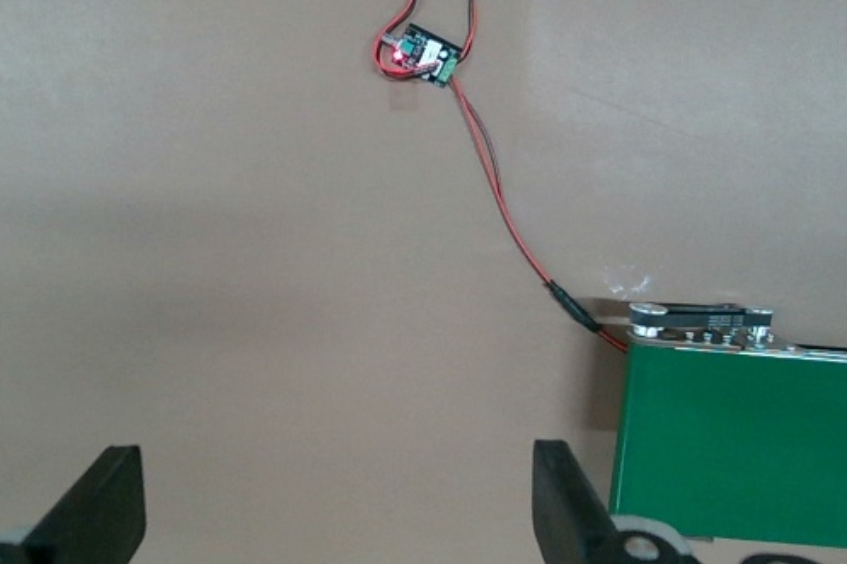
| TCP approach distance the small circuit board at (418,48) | 38.6 cm. |
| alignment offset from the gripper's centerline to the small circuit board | 3.8 cm to the right, then 15.9 cm up. |
